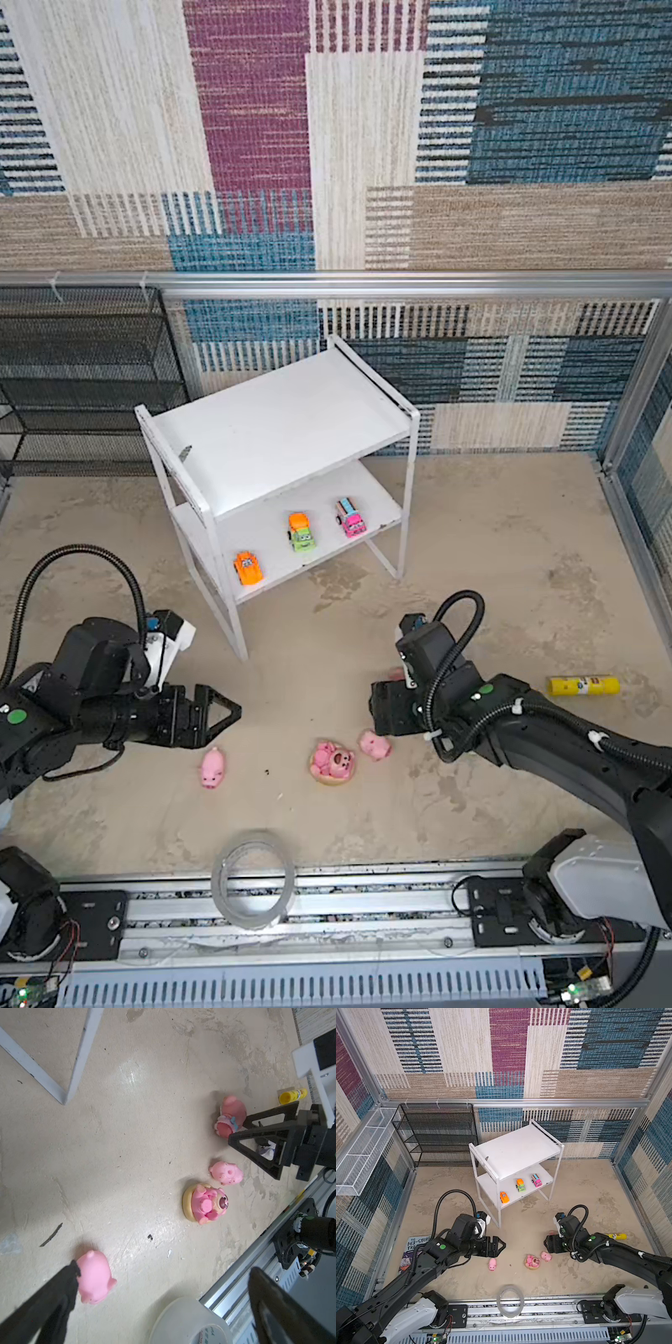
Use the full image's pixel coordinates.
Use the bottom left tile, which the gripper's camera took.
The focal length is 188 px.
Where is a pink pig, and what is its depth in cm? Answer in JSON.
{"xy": [94, 1278], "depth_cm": 17.2}
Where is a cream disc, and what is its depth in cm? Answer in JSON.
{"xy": [187, 1203], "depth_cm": 25.4}
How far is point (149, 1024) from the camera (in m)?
0.257
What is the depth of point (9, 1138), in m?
0.167
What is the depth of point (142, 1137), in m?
0.238
